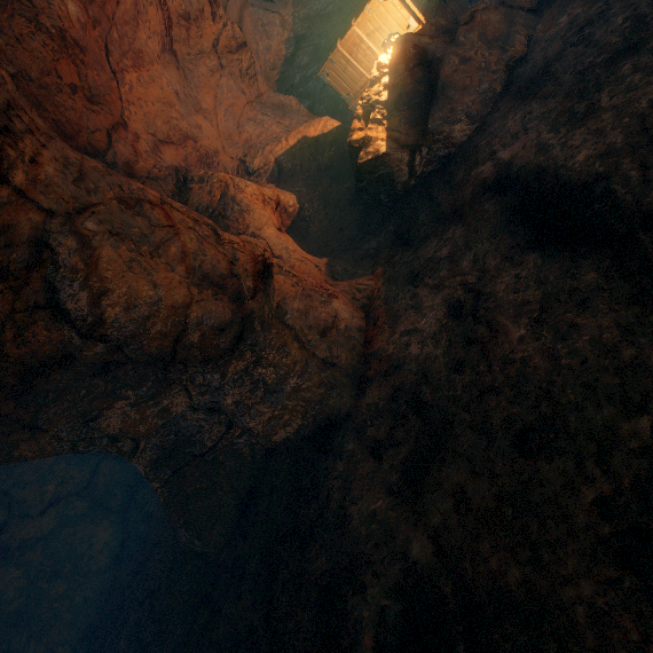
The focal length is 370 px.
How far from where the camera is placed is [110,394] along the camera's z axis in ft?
14.8

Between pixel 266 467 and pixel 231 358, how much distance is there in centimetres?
151

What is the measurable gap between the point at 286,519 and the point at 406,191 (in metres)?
4.82

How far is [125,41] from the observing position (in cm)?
506

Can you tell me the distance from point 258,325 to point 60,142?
2.41 meters

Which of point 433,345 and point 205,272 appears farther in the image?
point 205,272

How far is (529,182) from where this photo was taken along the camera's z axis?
3.62 m

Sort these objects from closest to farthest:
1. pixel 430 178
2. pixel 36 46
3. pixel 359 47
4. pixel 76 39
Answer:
1. pixel 36 46
2. pixel 76 39
3. pixel 430 178
4. pixel 359 47

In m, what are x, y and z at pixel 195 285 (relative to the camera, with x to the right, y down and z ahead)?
(-1.32, -0.41, 3.67)

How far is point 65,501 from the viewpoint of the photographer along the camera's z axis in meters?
8.77

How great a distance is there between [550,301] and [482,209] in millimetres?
1624

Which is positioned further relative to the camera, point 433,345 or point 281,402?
point 281,402

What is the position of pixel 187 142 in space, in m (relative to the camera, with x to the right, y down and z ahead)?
(-2.49, -3.28, 6.51)

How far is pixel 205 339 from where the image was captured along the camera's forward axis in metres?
3.77

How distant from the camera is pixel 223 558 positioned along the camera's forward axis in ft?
14.9

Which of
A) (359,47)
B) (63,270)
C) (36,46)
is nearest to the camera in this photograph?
(63,270)

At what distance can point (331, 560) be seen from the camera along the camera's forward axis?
297cm

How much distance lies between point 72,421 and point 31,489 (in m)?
5.89

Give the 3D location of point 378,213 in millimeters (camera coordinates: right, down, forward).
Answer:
(877, -1908, 6235)

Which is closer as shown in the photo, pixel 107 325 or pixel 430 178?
pixel 107 325

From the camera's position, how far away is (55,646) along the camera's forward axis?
22.1 ft

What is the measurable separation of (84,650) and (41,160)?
8.64 meters

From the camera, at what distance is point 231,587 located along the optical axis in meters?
4.13
